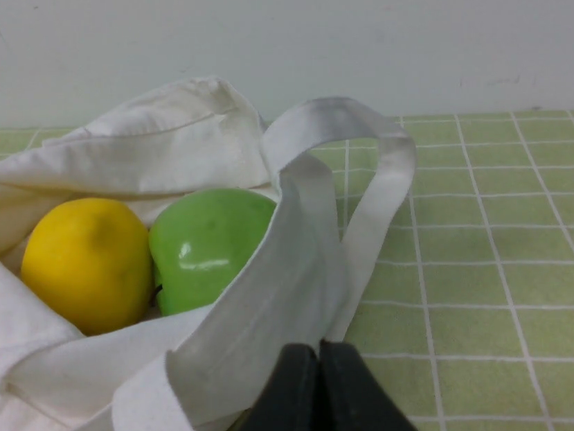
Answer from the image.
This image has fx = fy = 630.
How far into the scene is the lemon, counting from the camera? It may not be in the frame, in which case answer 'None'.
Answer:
29.8 cm.
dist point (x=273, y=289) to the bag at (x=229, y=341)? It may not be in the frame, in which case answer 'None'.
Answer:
2.9 cm.
